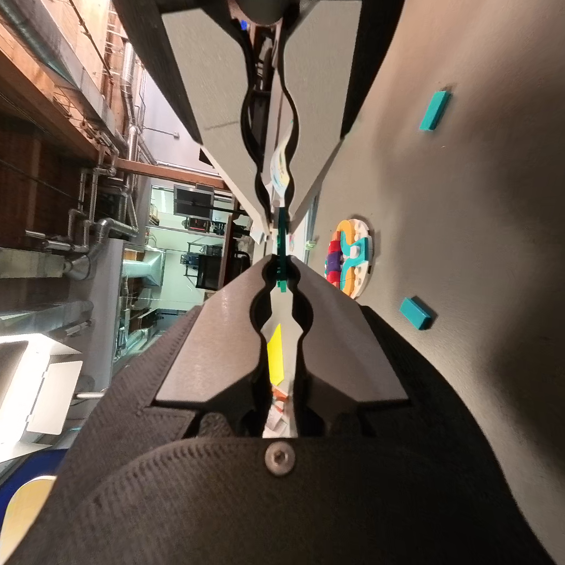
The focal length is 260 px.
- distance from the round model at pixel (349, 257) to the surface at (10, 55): 480 centimetres.
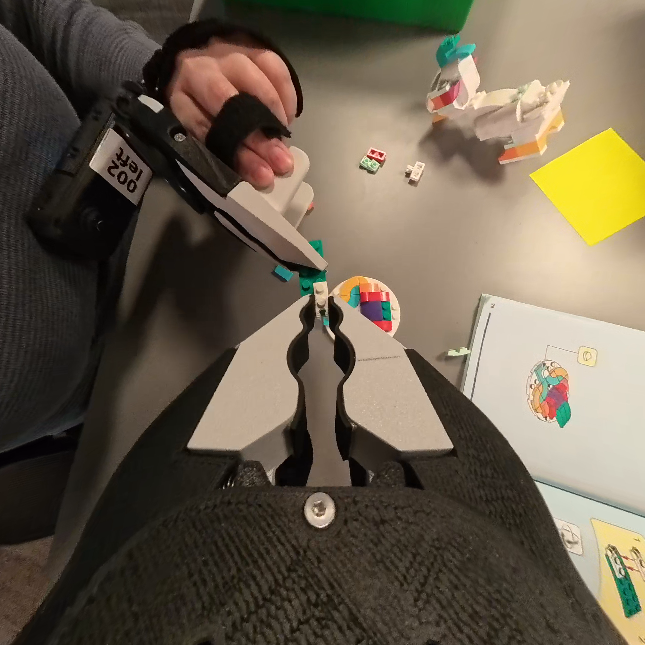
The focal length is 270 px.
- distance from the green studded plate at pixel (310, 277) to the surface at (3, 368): 20 centimetres.
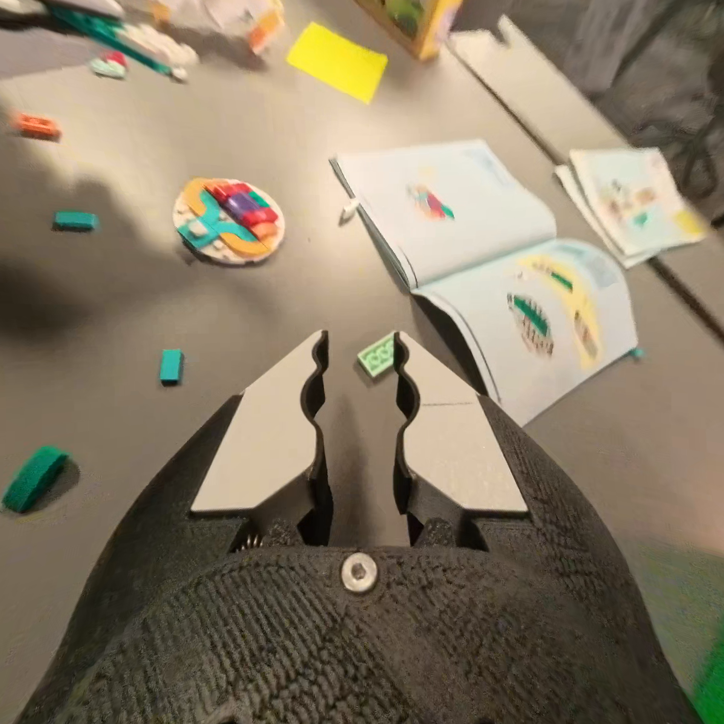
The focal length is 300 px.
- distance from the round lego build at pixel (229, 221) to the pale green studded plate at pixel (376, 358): 12 centimetres.
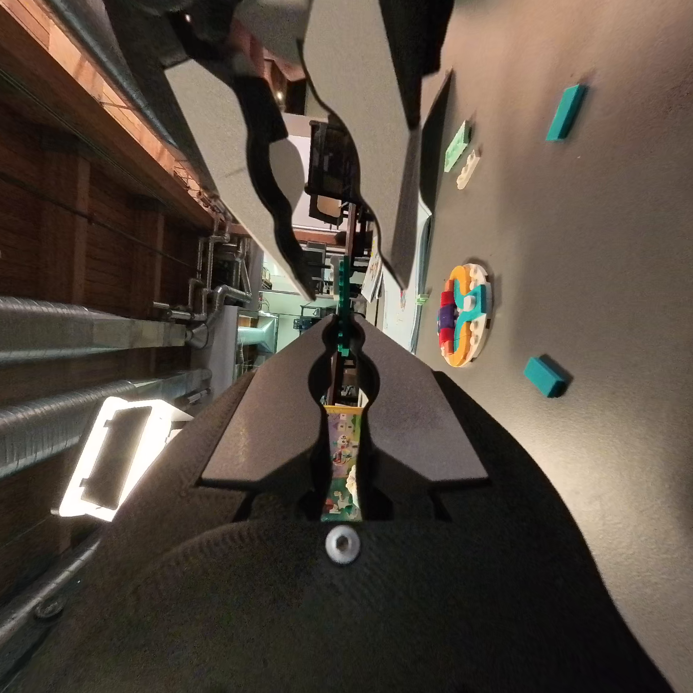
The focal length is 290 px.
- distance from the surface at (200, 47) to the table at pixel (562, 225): 14 centimetres.
